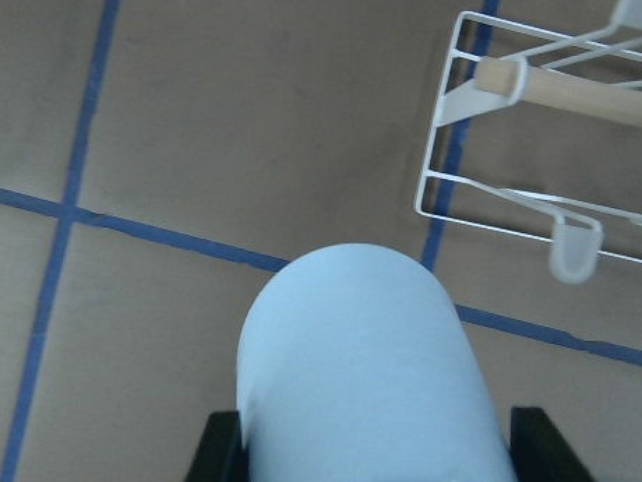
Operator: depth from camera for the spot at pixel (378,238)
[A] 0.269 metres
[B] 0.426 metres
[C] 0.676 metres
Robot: [B]
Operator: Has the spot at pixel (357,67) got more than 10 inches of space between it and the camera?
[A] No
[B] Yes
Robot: [B]
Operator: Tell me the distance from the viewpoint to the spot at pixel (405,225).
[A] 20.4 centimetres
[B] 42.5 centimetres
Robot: [B]
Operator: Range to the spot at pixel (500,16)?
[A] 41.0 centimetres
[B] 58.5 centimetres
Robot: [A]
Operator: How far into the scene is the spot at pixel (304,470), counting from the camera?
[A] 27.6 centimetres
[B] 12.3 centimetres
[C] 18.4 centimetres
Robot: [B]
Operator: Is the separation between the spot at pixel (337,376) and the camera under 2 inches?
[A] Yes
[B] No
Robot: [B]
